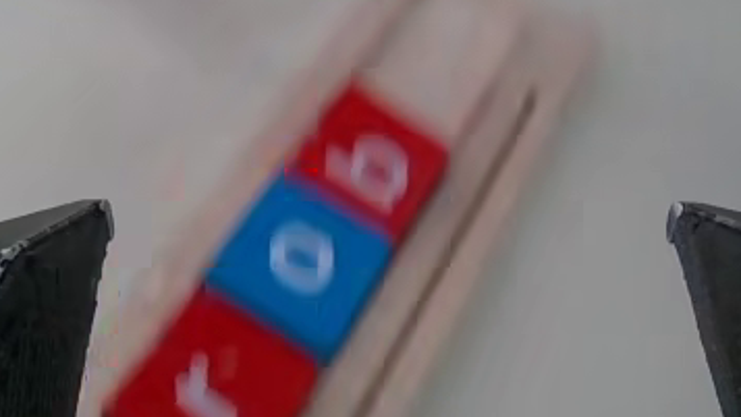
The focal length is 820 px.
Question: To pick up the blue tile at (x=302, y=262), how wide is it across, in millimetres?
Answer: 32 millimetres

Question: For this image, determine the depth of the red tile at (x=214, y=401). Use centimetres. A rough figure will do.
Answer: 16 centimetres

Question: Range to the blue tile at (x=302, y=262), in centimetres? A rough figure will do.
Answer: 18 centimetres

